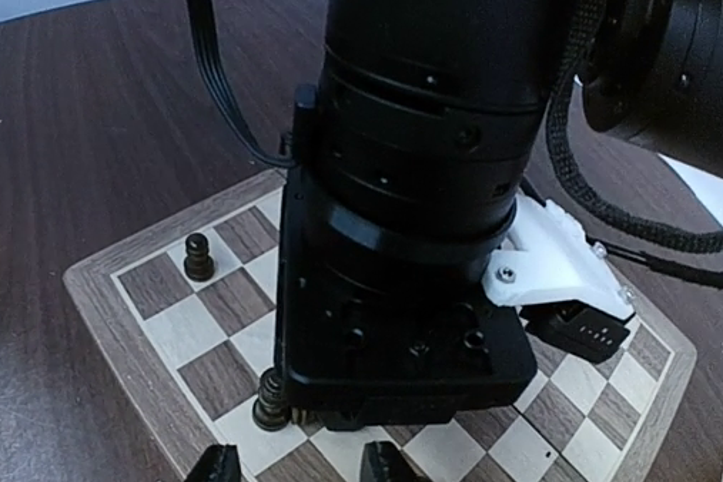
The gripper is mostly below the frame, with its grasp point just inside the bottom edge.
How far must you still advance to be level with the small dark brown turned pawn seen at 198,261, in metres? 0.143 m along the approach axis.
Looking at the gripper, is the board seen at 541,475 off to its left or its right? Hmm, right.
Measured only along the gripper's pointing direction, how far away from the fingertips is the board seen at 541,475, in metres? Roughly 0.057 m ahead of the tips.
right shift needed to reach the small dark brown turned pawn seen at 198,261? No
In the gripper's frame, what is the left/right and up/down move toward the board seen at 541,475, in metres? To line the gripper up with the board seen at 541,475 in its own frame, it should move 0.117 m to the right and 0.106 m down.
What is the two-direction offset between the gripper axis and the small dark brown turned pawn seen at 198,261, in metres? Move the gripper 0.049 m to the left and 0.033 m down.
